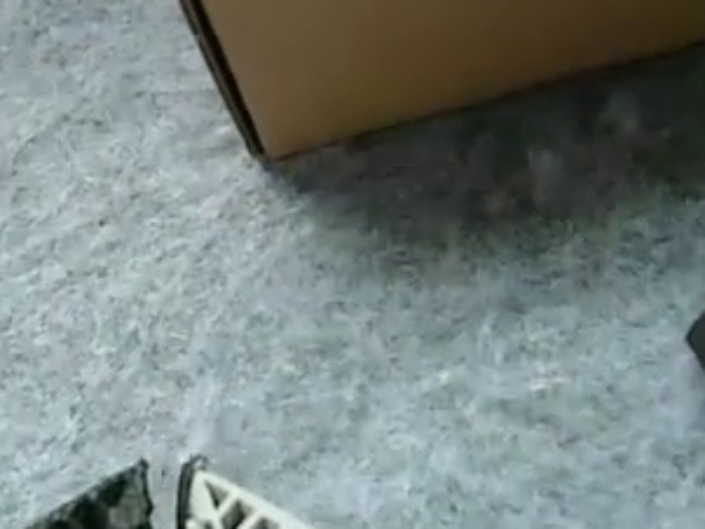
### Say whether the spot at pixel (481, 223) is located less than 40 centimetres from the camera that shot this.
yes

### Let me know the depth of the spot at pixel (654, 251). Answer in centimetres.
18.4 centimetres

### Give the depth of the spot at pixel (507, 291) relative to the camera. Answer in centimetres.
18.5 centimetres

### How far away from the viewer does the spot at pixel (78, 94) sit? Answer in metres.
0.221 metres

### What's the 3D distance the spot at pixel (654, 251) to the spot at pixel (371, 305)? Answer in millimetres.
47 millimetres

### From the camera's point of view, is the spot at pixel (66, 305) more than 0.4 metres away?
no

